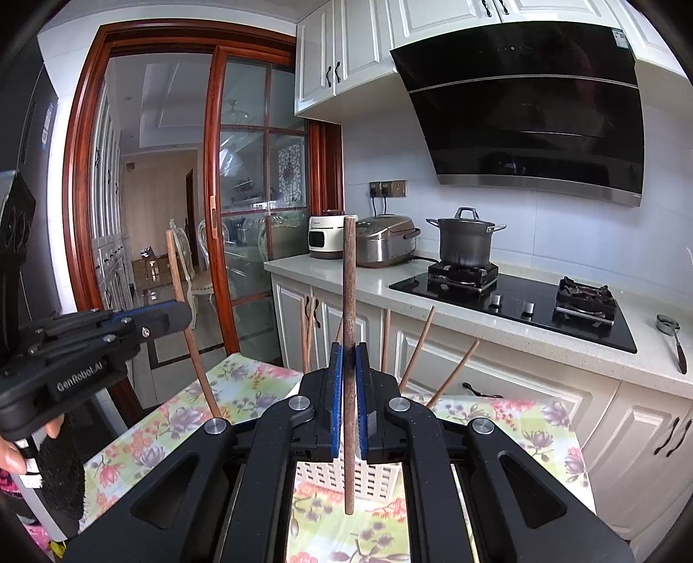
the depth at the white basket at x=373, y=477? Round it.
About 25 cm.
What's the z-distance of point x=299, y=153 from the camera? Round it.
That's 155 cm.
Is the camera more than 300 cm away from point x=297, y=337? Return a boolean.
False
What depth would a depth sensor at the camera report for point x=134, y=160? Round it.
Estimated at 355 cm.
